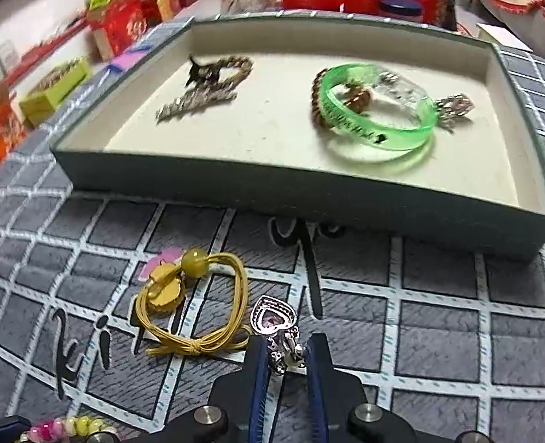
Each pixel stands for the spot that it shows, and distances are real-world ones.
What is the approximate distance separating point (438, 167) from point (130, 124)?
226 millimetres

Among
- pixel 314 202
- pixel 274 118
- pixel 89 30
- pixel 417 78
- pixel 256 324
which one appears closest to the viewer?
pixel 256 324

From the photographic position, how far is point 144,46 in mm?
383

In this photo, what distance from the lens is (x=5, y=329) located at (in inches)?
6.12

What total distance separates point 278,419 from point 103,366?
83mm

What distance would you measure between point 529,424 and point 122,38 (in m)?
2.420

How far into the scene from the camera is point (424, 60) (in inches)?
10.62

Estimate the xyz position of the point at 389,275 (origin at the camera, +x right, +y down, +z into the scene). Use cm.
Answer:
(5.3, 2.4, 15.2)

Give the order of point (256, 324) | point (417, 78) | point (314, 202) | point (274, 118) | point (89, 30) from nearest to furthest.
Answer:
point (256, 324)
point (314, 202)
point (274, 118)
point (417, 78)
point (89, 30)

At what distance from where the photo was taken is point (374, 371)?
12.6 centimetres

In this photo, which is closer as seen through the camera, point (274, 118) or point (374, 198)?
point (374, 198)

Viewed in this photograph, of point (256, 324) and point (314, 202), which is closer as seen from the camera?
point (256, 324)

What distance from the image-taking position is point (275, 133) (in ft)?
0.726

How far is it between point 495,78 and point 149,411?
12.63 inches

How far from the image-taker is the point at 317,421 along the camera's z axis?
78mm

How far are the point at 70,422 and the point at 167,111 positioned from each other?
21.9 cm

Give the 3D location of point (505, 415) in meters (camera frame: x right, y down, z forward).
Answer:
(0.094, 0.075, 0.103)

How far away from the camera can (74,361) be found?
140 mm

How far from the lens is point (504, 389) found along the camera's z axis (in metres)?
0.110

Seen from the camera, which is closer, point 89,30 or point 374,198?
point 374,198

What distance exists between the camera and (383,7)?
580 mm

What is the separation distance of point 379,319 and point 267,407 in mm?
58

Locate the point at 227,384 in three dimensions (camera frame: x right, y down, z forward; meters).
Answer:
(-0.013, 0.045, 0.089)
